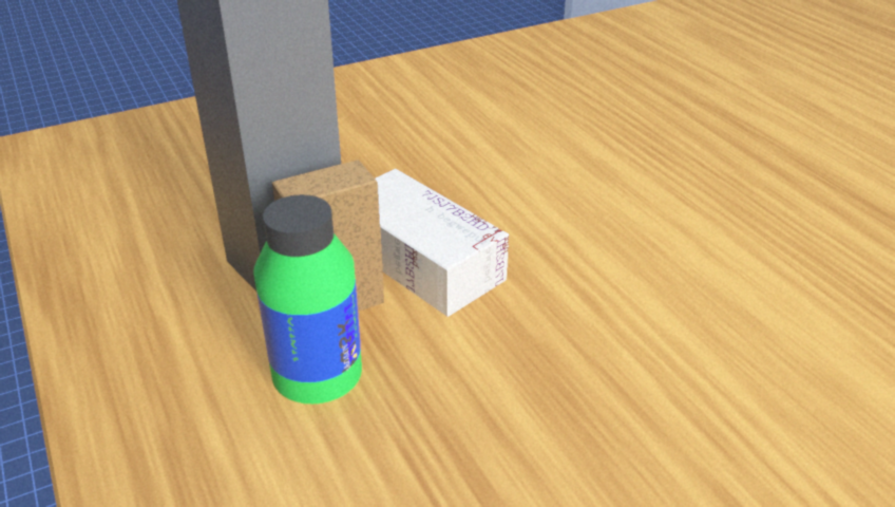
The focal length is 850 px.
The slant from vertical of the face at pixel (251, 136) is 0°.
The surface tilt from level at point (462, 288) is 90°.
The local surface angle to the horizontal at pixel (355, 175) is 0°.
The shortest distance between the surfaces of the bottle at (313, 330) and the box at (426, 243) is 5.3 cm.
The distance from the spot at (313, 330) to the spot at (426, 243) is 10.0 cm.
